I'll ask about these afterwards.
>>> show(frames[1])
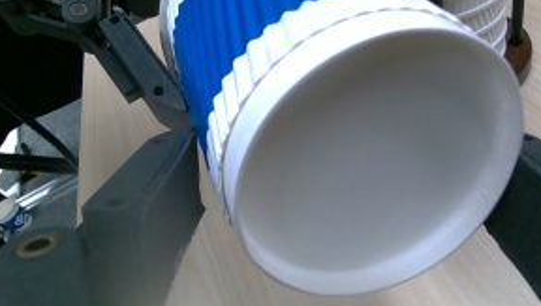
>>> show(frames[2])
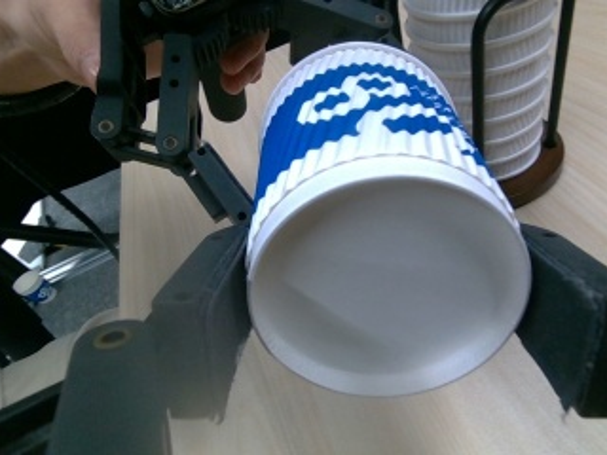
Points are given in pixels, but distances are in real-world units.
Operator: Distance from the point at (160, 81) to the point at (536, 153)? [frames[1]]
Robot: 0.100 metres.
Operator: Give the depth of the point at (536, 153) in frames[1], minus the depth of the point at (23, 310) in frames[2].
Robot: -0.417 metres.
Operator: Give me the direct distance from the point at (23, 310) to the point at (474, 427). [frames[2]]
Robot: 0.506 metres.
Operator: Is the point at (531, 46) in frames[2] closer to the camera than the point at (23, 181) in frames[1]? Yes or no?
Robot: Yes.
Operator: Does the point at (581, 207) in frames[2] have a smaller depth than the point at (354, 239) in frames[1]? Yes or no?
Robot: No.
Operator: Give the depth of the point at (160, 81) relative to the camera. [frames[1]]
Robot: 0.124 metres.
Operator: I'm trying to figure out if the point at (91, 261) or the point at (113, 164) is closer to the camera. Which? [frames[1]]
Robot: The point at (91, 261).
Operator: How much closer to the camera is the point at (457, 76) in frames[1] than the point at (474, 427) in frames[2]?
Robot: 0.115 metres.
